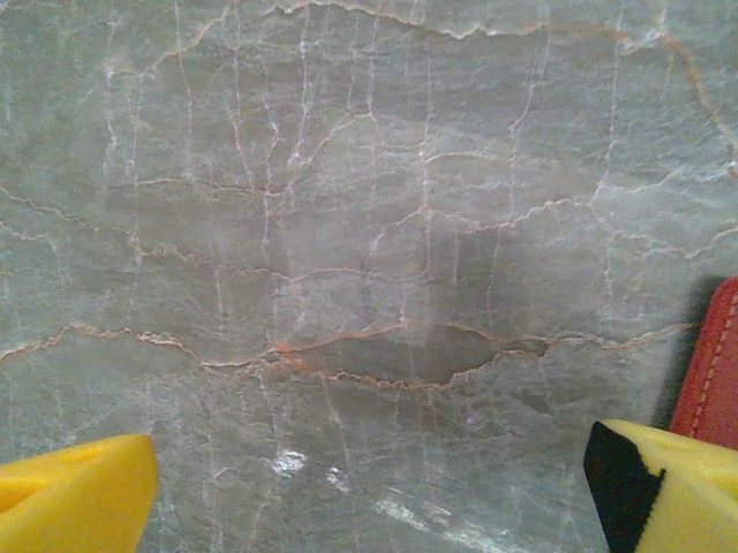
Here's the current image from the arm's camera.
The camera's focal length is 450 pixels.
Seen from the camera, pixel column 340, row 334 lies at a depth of 12.7 cm.
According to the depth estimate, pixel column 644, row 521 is 7.6 cm from the camera.
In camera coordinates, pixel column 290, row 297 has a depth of 13.0 cm.
